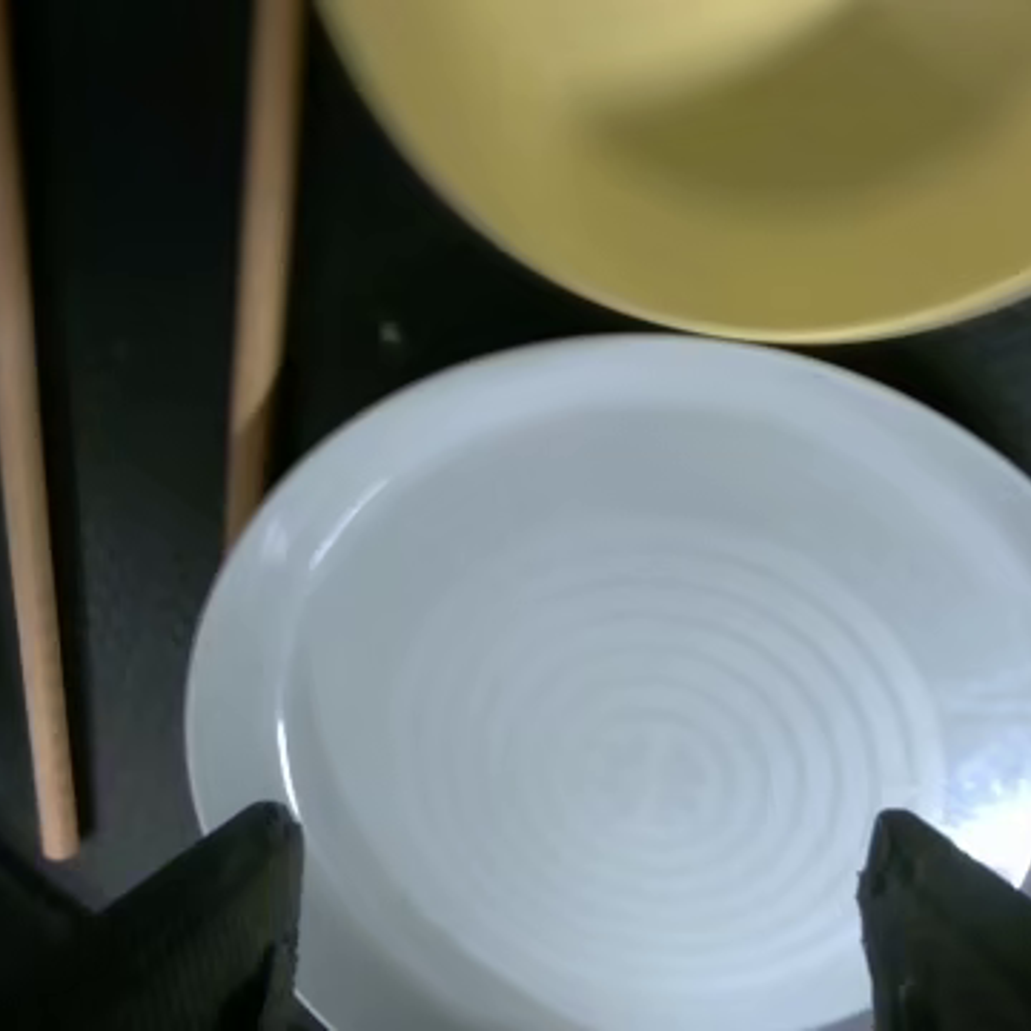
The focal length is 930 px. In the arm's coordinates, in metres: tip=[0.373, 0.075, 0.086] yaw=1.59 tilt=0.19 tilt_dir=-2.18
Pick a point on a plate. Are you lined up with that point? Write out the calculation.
Plate: pixel (657, 611)
Spot straight below the gripper: (651, 555)
Offset right in the image ≈ 0.001 m
Offset up in the image ≈ -0.012 m
Image right, in the arm's axes = (cos(yaw), sin(yaw)) = (cos(1.59), sin(1.59)) = (-0.019, 1.000)
Image up, in the arm's axes = (-sin(yaw), cos(yaw)) = (-1.000, -0.019)
Move = offset right × image right + offset up × image up = 0.001 × (-0.019, 1.000) + (-0.012) × (-1.000, -0.019) = (0.012, 0.001) m
New position = tip + move = (0.373, 0.075) + (0.012, 0.001) = (0.385, 0.076) m
Distance to move = √(0.012² + 0.001²) = 0.012 m
Lined up (within 0.02 m)? 0.012 < 0.02, so yes
